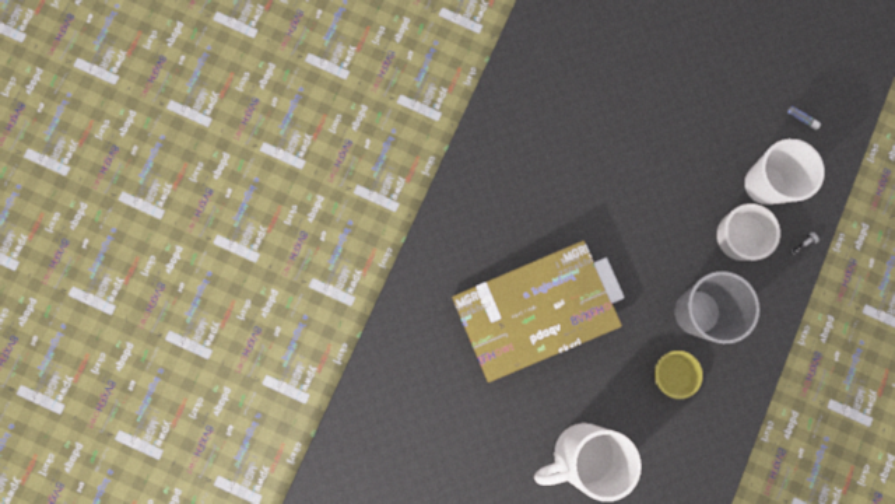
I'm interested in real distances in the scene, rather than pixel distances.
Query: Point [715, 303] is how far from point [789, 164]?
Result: 20.2 cm
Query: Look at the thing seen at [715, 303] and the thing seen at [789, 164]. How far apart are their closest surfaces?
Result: 11.6 cm
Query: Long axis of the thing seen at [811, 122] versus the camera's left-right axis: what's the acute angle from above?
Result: 32°
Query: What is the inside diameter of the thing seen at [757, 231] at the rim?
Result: 6.4 cm
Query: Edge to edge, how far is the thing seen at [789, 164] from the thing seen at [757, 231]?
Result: 1.1 cm
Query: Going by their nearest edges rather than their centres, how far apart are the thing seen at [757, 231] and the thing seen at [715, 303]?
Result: 4.8 cm
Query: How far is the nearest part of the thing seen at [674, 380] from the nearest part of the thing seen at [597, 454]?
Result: 8.5 cm
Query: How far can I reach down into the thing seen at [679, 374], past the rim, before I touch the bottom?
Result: 2.0 cm
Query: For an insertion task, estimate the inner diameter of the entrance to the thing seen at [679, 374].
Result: 5.2 cm
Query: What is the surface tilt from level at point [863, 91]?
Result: 0°
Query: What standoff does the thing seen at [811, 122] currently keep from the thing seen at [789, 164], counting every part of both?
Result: 7.1 cm
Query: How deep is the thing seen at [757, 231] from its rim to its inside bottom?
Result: 3.1 cm
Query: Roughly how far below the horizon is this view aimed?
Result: 82°
